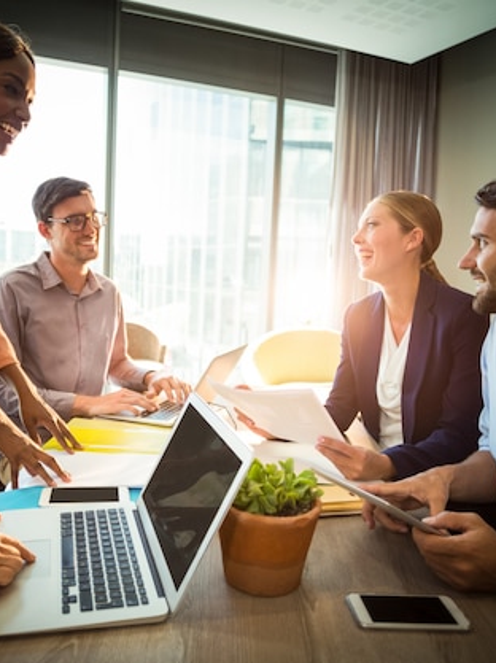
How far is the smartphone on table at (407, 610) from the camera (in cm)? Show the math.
Edge pixels: (350, 611), (464, 614)
Physical span ≈ 16.9 cm
Span in pixels = √((464 − 350)² + (614 − 611)²) = 114 px
Focal length ≈ 570 px
Depth = focal length × physical span ÷ span in pixels = 570 × 16.9 ÷ 114 = 84.5 cm
